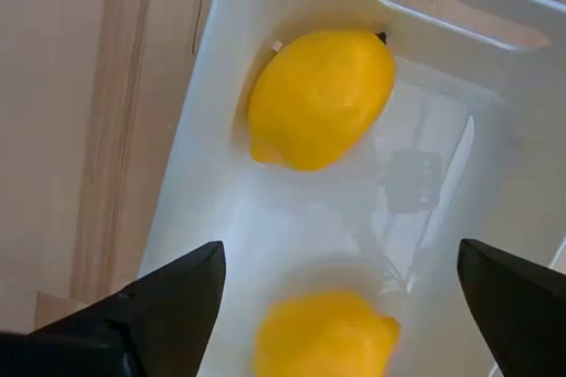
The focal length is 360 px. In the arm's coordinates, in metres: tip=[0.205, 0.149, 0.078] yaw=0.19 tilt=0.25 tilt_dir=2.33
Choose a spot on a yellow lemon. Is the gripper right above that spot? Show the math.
Yellow lemon: pixel (323, 86)
Going straight down, the gripper lands at: (344, 212)
Offset right in the image ≈ -0.007 m
Offset up in the image ≈ 0.056 m
Image right, in the arm's axes = (cos(yaw), sin(yaw)) = (cos(0.19), sin(0.19)) = (0.982, 0.189)
Image up, in the arm's axes = (-sin(yaw), cos(yaw)) = (-0.189, 0.982)
Move = offset right × image right + offset up × image up = -0.007 × (0.982, 0.189) + 0.056 × (-0.189, 0.982) = (-0.017, 0.054) m
New position = tip + move = (0.205, 0.149) + (-0.017, 0.054) = (0.188, 0.203) m
Distance to move = √((-0.017)² + 0.054²) = 0.057 m
Lined up (within 0.02 m)? 0.057 ≥ 0.02, so no
